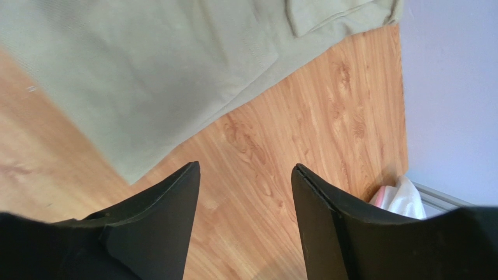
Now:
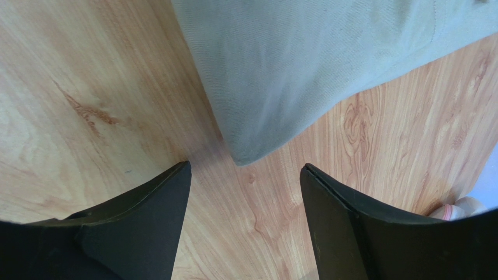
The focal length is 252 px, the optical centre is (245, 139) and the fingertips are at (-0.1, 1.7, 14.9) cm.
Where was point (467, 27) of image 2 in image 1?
[296, 53]
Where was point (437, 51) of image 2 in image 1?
[280, 73]
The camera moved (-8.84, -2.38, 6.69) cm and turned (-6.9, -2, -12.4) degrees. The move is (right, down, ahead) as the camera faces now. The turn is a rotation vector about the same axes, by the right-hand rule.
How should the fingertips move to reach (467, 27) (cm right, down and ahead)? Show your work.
In image 1: (296, 53)
Lens distortion: small
With the camera's turn undone = (296, 53) rotated by (6.9, 2, 12.4) degrees = (330, 32)
Parallax in x = 330 - 467 = -137 px
Pixels from centre = 330 - 245 = 85 px
Depth = (focal length * move right - pixels from centre * move ahead) / parallax = (252 * (-8.84) - 85 * 6.69) / (-137) = (-2227.68 - 568.65) / (-137) = -2796.33 / (-137) = 20.4 cm
Right of the camera ≈ 18.2 cm
Down from the camera ≈ -9.2 cm
From the fingertips = (right, down, depth) - fingertips = (18.2, -9.2, 20.4) - (-0.1, 1.7, 14.9) = (18.3, -10.9, 5.5) cm
Between the fingers? no
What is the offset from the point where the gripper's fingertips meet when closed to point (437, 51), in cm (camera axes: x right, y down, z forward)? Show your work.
In image 1: (280, 73)
Lens distortion: small
With the camera's turn undone = (280, 73) rotated by (6.9, 2, 12.4) degrees = (308, 50)
Parallax in x = 308 - 437 = -129 px
Pixels from centre = 308 - 245 = 63 px
Depth = (focal length * move right - pixels from centre * move ahead) / parallax = (252 * (-8.84) - 63 * 6.69) / (-129) = (-2227.68 - 421.47) / (-129) = -2649.15 / (-129) = 20.5 cm
Right of the camera ≈ 15.8 cm
Down from the camera ≈ -7.3 cm
From the fingertips = (right, down, depth) - fingertips = (15.8, -7.3, 20.5) - (-0.1, 1.7, 14.9) = (15.9, -9.0, 5.6) cm
Between the fingers? no
